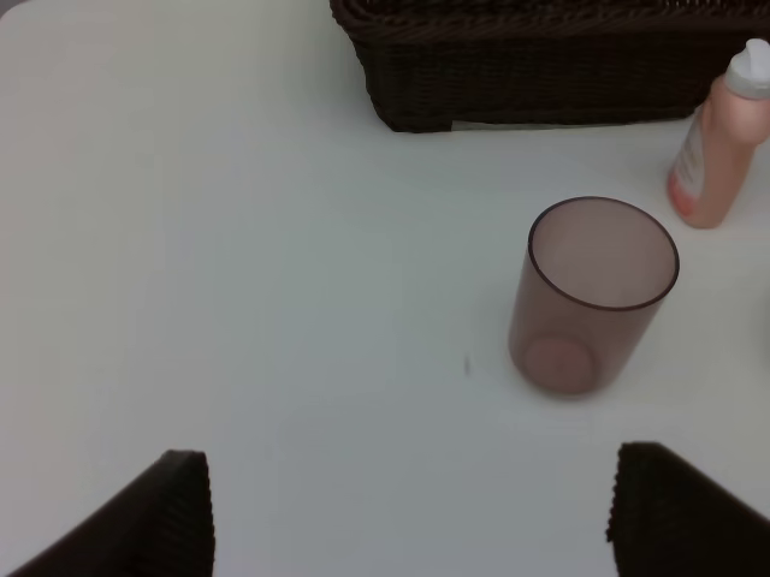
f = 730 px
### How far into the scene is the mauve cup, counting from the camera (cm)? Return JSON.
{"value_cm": 37.6}

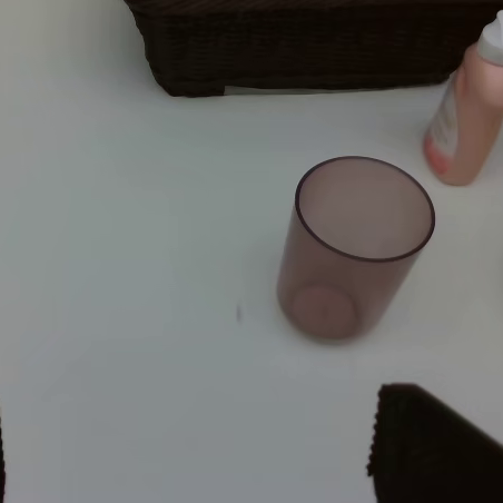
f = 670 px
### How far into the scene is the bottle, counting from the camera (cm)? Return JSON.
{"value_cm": 41.9}

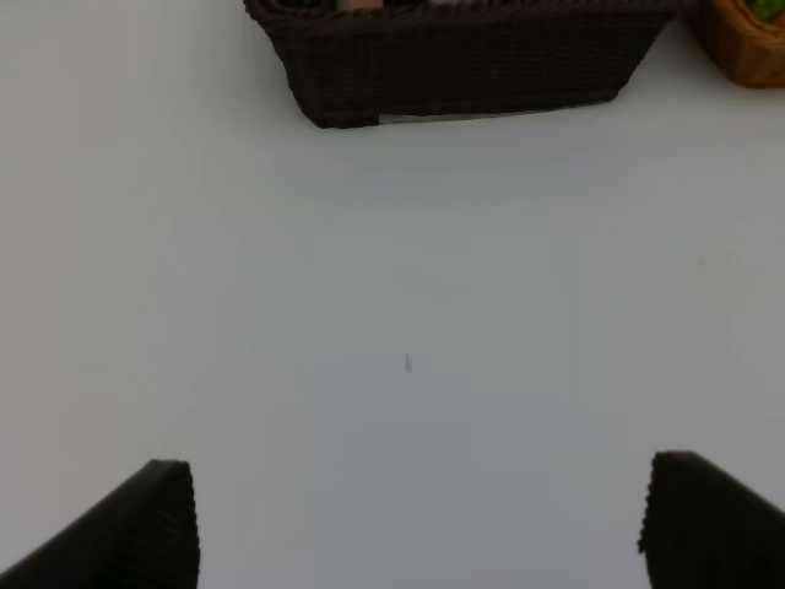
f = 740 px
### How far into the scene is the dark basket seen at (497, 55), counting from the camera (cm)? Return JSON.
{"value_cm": 48.6}

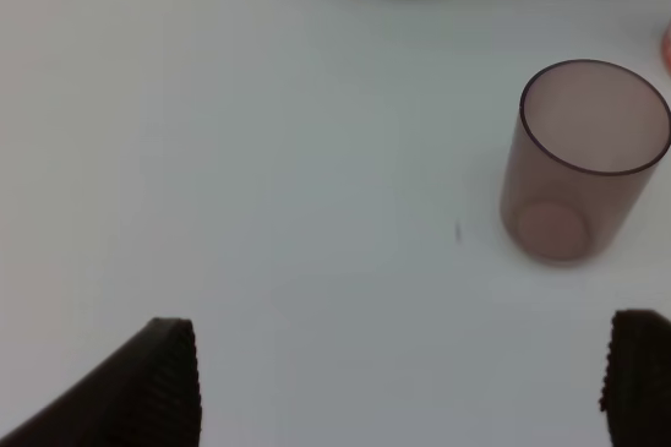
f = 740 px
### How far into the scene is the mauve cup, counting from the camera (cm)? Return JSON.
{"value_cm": 37.7}

